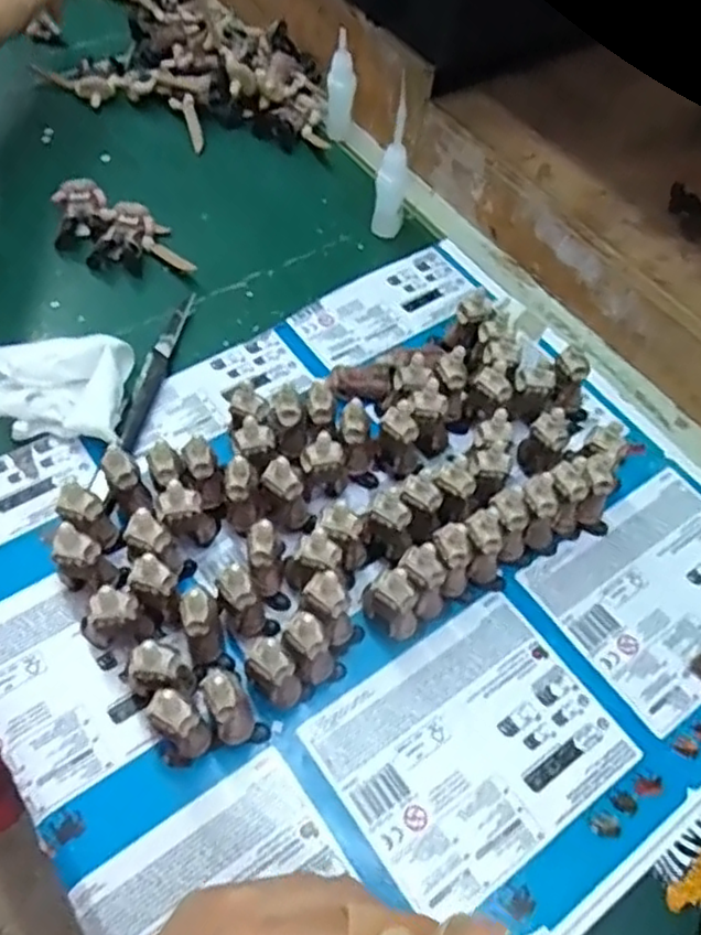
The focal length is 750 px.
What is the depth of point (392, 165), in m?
0.527
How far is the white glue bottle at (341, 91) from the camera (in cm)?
61.7
